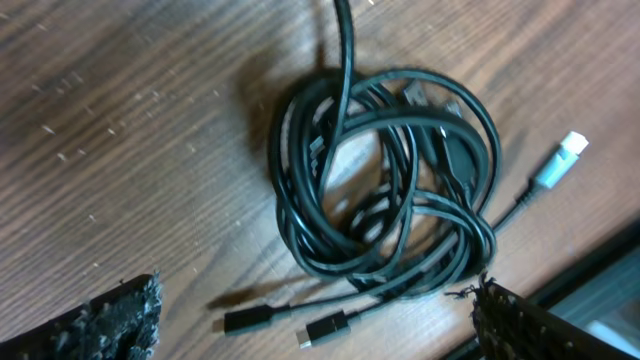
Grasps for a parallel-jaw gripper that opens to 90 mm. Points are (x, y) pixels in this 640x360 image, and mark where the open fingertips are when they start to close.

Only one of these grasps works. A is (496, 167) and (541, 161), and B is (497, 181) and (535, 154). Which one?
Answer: A

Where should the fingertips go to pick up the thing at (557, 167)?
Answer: [[498, 174], [531, 168]]

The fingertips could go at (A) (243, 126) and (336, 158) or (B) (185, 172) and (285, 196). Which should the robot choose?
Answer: A

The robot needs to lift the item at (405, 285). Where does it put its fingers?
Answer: [[246, 231], [413, 223]]

